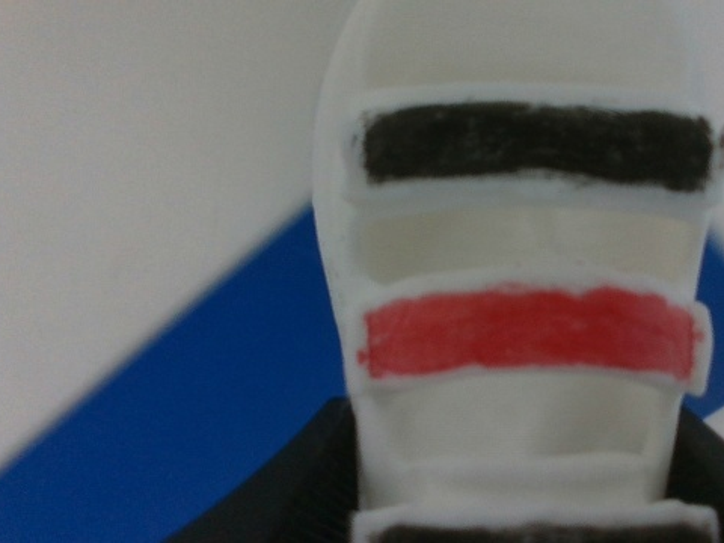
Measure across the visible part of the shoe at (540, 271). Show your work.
Actual size: about 8.5 cm
Opposite edges: (326, 271), (699, 271)
Apparent size = 699 - 326 = 373 px
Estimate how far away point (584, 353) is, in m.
0.080
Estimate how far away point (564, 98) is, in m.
0.082
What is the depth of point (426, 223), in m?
0.086
